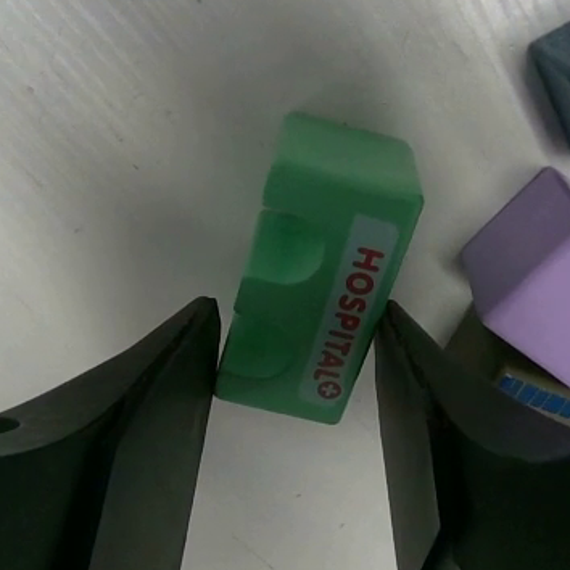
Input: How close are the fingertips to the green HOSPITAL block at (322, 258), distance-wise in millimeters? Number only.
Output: 32
